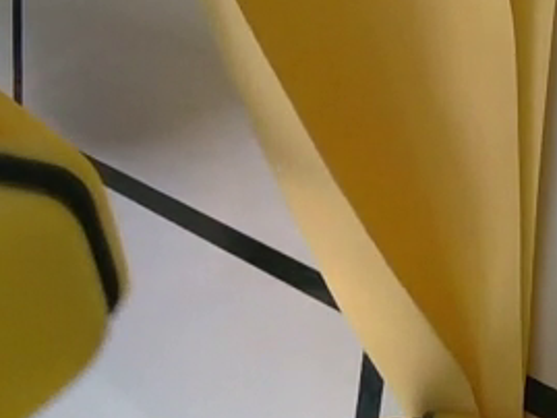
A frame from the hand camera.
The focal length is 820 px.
Query: depth of the surface at 448,404
Result: 91 millimeters.
Query: In terms of distance to the camera, which is greater: the surface at 402,356 or the surface at 201,129?
Result: The surface at 201,129.
Query: For this image, determine the depth of the surface at 210,83.
Result: 121 millimeters.
Query: Give the depth of the surface at 307,367 relative to the camera.
Result: 114 millimeters.
Query: does the surface at 203,191 sit closer to the lens than the surface at 81,249 does
Result: No.
Query: I need the actual distance from the surface at 402,356 to the surface at 203,191, not the on-screen one.
Result: 45 millimeters.
